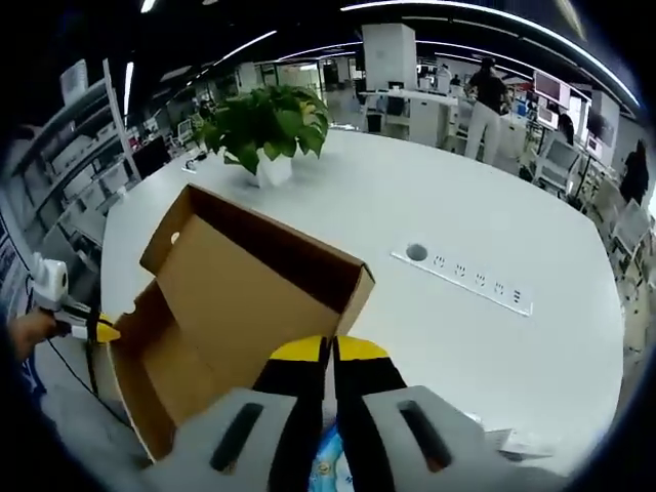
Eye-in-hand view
- What's the camera depth reading for the recessed power socket strip located at (x=465, y=277)?
- around 309 mm
- Which is the closer of the two, the spot at (x=403, y=272) or the potted green plant located at (x=269, y=128)?
- the spot at (x=403, y=272)
- How far into the scene is the spot at (x=472, y=303), counting from the camera?
- around 274 mm
- Of the two, the spot at (x=153, y=212) and the spot at (x=338, y=342), which one is farther back?
- the spot at (x=153, y=212)
- depth from camera for the spot at (x=198, y=244)
- around 246 mm
- Quick one: depth of the spot at (x=444, y=161)?
- around 627 mm
